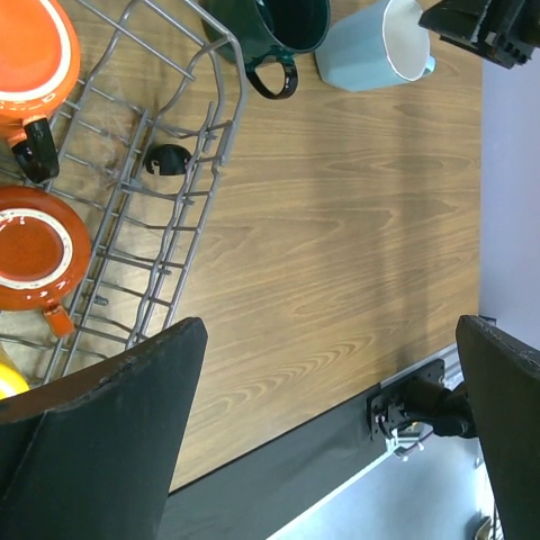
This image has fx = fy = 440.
To approach the orange mug at pixel (16, 56), should a gripper at the image's centre head left or right in the picture?
a) right
b) left
Answer: b
Scanning this photo from bottom to top, which of the red-orange mug at pixel (21, 253) or the orange mug at pixel (16, 56) do you reach last?
a) the orange mug
b) the red-orange mug
Answer: a
Which vertical rule-of-thirds line is the red-orange mug at pixel (21, 253) farther from: right or left?
a) left
b) right
Answer: b
Would you disagree or agree with calling it a mistake to say the red-orange mug at pixel (21, 253) is right of the gripper from the camera's view?
a) agree
b) disagree
Answer: a
